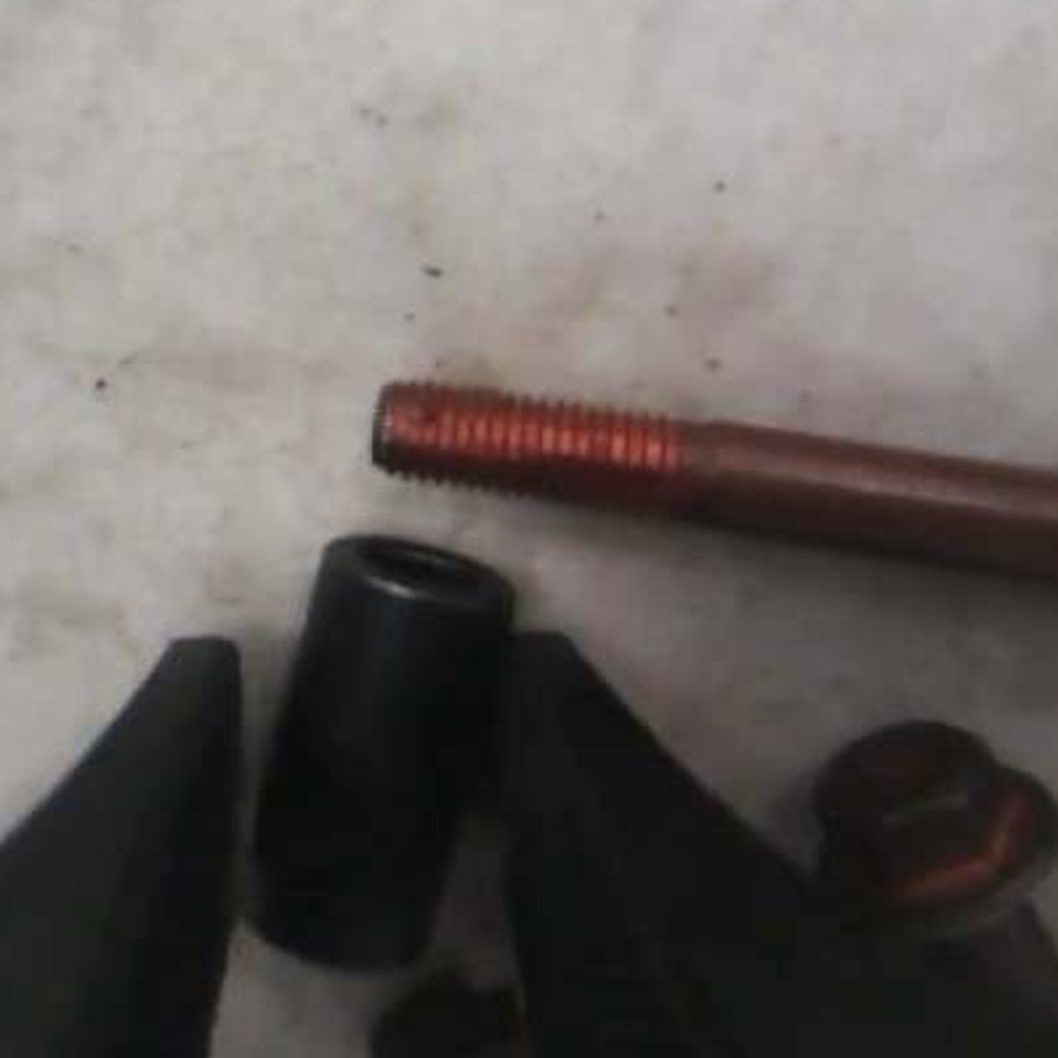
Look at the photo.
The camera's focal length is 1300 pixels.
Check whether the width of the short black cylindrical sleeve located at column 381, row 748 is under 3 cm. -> yes
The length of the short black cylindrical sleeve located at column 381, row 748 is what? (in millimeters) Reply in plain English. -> At its longest, the short black cylindrical sleeve located at column 381, row 748 measures roughly 36 mm.
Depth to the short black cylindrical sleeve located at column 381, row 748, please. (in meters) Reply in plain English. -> The range from the camera to the short black cylindrical sleeve located at column 381, row 748 is 0.110 m.
